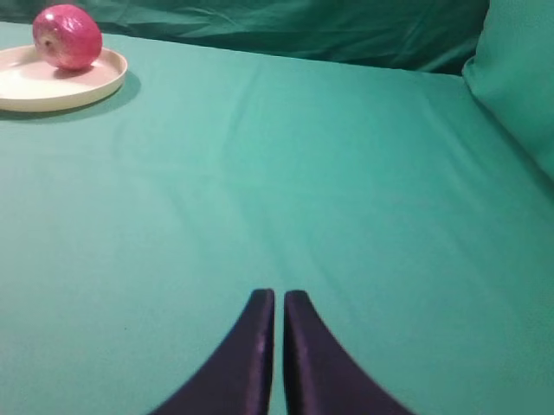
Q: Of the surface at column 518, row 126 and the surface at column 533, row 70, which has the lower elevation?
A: the surface at column 518, row 126
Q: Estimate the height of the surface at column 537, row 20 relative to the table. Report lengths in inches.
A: ~4.6 inches
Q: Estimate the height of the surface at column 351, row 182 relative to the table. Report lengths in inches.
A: ~0.0 inches
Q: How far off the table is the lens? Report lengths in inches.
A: ~9.3 inches
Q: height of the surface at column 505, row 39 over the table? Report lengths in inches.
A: ~3.1 inches
